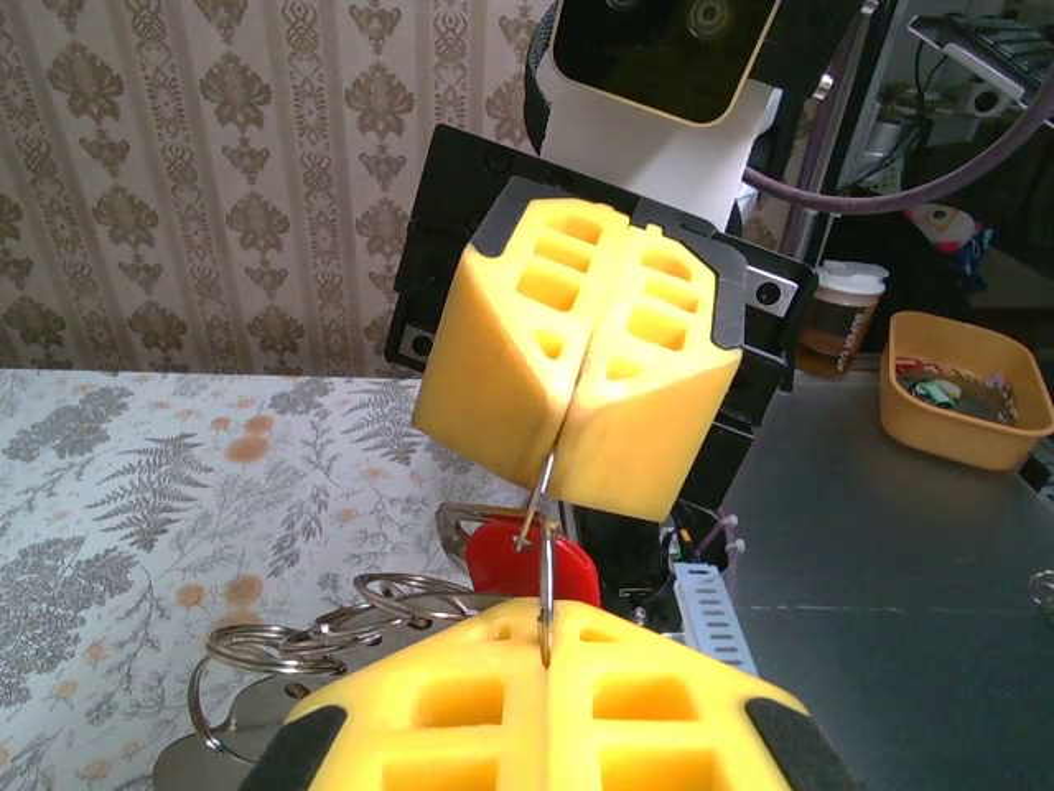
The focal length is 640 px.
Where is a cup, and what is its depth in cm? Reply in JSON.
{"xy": [850, 289], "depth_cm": 76.2}
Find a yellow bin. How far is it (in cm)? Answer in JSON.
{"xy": [960, 437], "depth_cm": 66.8}
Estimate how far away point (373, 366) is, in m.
0.823
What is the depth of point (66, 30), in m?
0.595
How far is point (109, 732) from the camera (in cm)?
40.7
